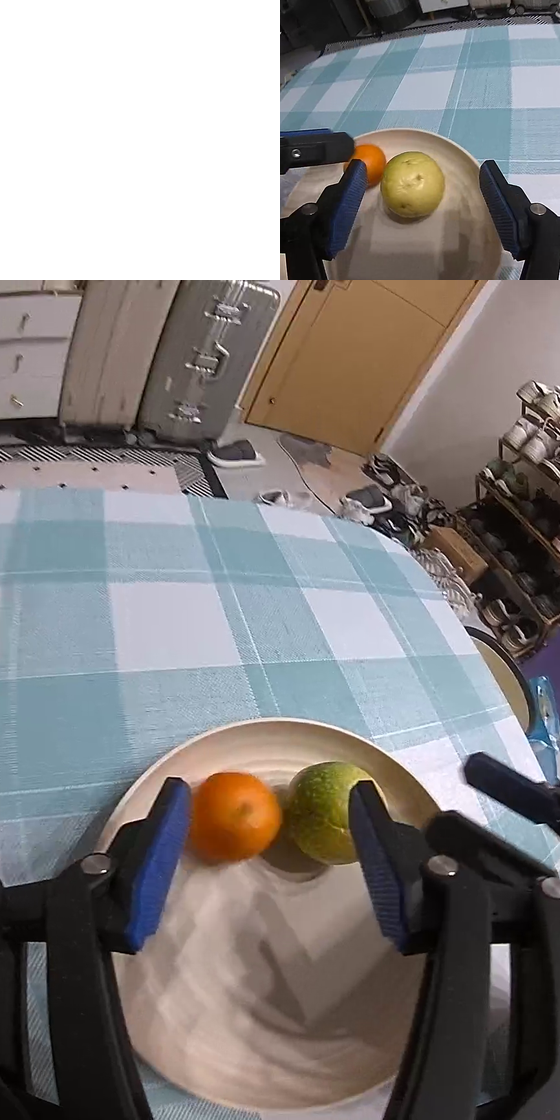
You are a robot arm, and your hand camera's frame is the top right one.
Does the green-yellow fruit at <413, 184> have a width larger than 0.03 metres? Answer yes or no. yes
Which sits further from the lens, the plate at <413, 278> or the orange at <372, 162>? The orange is more distant.
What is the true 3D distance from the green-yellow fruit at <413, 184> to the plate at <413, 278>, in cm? Looks like 7.3 centimetres.
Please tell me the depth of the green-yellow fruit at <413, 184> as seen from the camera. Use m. It's 0.139 metres away.
